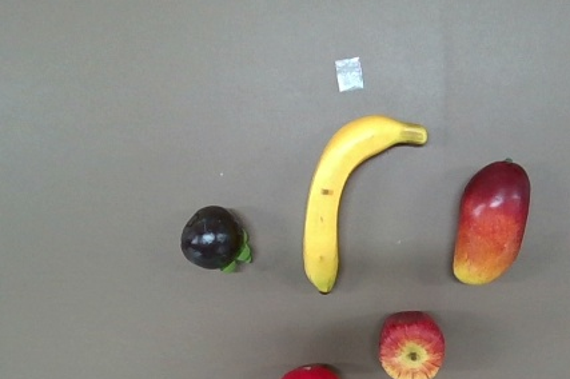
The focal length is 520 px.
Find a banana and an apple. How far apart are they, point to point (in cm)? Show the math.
Banana: at (361, 139), depth ≈ 48.6 cm
Apple: at (411, 335), depth ≈ 49.7 cm
Difference across the image ≈ 19.2 cm
Depth difference = 49.7 - 48.6 = 1.1 cm
Straight-line distance = √(difference across the image² + depth difference²) = √(19.2² + 1.1²) = 19.2 cm
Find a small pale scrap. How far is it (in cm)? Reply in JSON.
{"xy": [349, 70], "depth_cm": 50.2}
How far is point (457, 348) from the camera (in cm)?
55.4
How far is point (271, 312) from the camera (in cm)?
56.0
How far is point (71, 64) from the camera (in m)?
0.518
